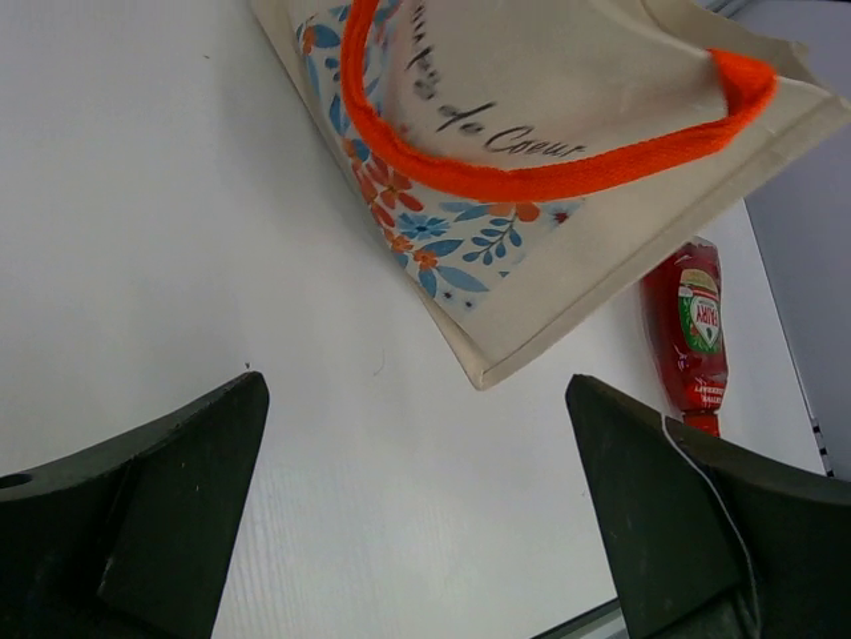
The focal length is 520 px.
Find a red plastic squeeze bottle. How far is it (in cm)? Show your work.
Position in the image: (681, 292)
Edges: (652, 340), (722, 335)
Span in pixels = √((722 - 652)² + (340 - 335)²) = 70 px
Real span ≈ 6.9 cm
Depth = focal length · real span / span in pixels = 520 · 6.9 / 70 = 51.3 cm
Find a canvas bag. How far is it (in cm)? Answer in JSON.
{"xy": [512, 240], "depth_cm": 32.7}
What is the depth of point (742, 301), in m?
0.65
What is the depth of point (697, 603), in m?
0.08
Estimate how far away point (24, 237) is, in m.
0.27
